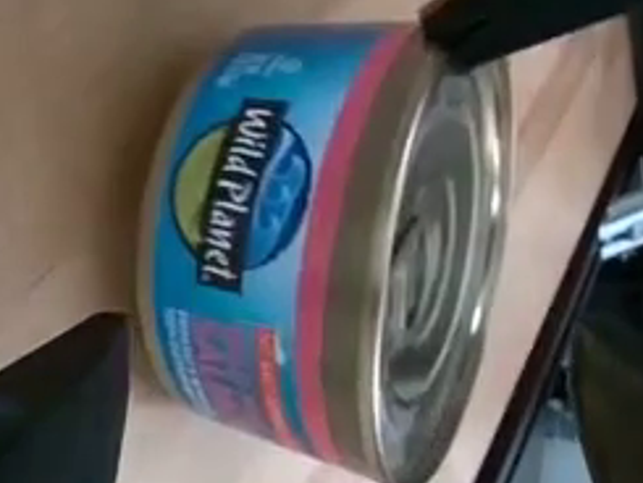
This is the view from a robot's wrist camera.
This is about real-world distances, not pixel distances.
The distance separating point (276, 452) and point (153, 455) is roughly 44 mm.
The direct distance between point (502, 479) and point (615, 381) works out to 256 mm.
Point (276, 452) has a depth from the camera of 202 mm.
